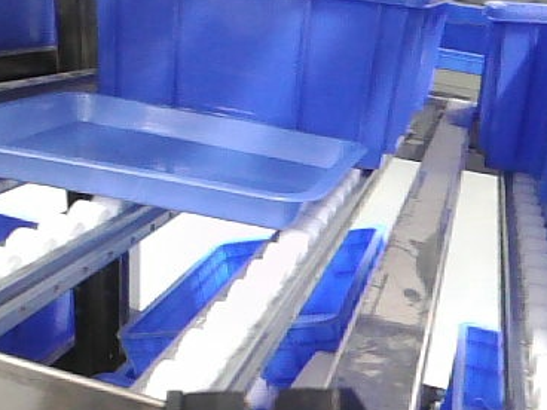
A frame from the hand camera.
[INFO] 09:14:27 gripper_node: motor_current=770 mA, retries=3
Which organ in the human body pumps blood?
The heart
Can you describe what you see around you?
I'm looking at a rack with metal rails and rows of white rollers. A shallow, translucent blue tray rests on the rollers in front of larger, deeper blue bins. More blue containers are visible on a lower level below.
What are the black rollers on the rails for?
The rollers are white, not black; they let containers slide along.
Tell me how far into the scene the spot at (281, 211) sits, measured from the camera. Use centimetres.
49.7 cm.
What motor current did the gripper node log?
770 mA
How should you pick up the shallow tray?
Grip it firmly by the rim and keep it level as you lift it clear of the rollers.
